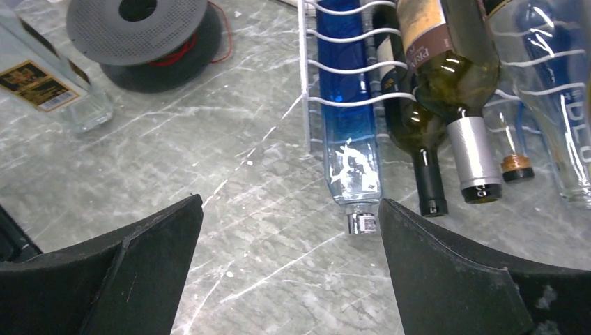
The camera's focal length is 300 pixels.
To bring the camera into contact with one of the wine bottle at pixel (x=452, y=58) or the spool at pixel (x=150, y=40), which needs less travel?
the wine bottle
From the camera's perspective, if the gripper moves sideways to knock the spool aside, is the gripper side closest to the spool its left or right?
left
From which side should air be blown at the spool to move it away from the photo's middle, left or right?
right
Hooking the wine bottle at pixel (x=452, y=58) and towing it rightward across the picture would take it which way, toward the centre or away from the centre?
away from the centre
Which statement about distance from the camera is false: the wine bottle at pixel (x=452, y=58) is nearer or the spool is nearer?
the spool is nearer
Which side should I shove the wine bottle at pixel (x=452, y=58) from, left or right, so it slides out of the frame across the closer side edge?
left
